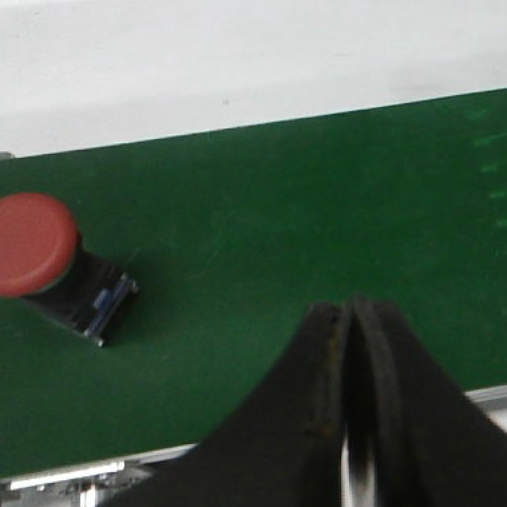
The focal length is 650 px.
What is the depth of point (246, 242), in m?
0.30
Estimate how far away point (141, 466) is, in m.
0.27
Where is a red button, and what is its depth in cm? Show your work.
Pixel: (18, 245)
Opposite edges: (18, 194), (18, 296)
Span in pixels = 296 − 194 = 102 px
Real span ≈ 3.7 cm
Depth = focal length × real span / span in pixels = 650 × 3.7 / 102 = 23.6 cm
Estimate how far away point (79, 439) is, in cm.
26.5
